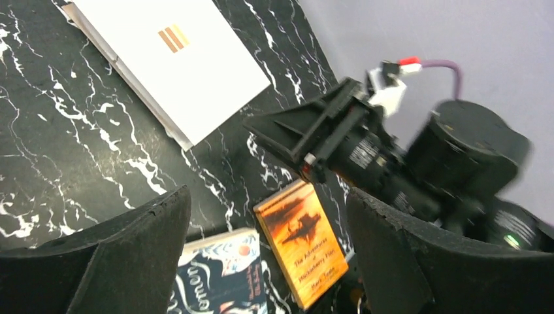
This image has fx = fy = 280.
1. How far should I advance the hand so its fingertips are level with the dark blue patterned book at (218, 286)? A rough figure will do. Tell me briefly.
Estimated 17 mm.
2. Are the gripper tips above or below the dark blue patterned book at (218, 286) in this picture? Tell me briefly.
In the picture, the gripper tips are above the dark blue patterned book at (218, 286).
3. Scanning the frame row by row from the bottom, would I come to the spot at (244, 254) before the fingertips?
Yes.
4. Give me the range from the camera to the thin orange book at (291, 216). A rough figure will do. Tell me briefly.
Maybe 437 mm.
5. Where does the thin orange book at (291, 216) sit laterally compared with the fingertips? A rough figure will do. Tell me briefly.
33 mm right, approximately.
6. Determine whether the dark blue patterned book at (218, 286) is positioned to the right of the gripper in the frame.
no
